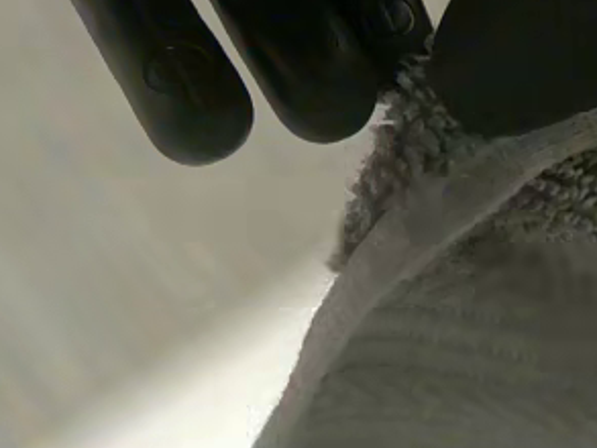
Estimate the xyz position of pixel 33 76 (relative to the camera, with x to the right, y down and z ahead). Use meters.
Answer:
(-0.190, -0.109, 0.604)

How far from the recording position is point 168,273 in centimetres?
64.2

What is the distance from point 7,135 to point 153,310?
169 mm

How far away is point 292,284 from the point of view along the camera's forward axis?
65.2 centimetres

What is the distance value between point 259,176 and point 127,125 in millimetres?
105

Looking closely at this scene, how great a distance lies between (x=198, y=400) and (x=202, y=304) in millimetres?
72

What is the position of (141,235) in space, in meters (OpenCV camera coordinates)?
(-0.117, 0.007, 0.634)

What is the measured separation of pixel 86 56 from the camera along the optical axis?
60.4 cm

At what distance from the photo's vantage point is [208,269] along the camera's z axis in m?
0.644

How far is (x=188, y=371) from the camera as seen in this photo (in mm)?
659

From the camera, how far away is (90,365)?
2.135ft

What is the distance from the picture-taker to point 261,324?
2.151 feet

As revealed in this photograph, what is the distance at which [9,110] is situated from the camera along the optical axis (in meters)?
0.608

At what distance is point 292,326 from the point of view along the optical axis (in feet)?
2.125

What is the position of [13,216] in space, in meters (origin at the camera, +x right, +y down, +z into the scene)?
(-0.207, -0.007, 0.623)
